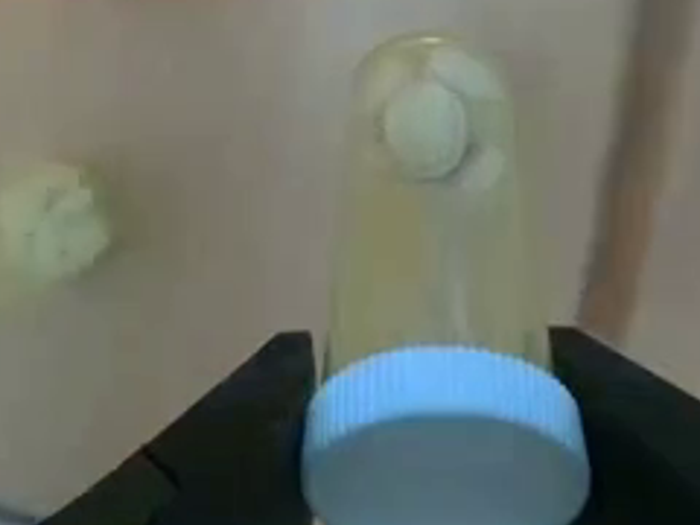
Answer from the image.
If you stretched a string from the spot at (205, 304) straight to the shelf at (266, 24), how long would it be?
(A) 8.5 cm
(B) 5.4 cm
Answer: B
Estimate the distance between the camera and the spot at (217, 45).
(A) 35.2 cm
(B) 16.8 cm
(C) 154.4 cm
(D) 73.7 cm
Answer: B
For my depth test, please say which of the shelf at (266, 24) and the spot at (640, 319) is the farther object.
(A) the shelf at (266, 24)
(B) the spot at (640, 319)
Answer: B
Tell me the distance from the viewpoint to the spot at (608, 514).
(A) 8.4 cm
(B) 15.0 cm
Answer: A
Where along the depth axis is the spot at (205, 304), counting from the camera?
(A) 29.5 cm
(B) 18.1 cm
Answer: B
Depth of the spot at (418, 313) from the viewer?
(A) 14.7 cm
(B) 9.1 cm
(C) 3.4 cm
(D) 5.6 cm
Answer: B
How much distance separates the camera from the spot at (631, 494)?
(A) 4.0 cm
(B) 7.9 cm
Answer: B
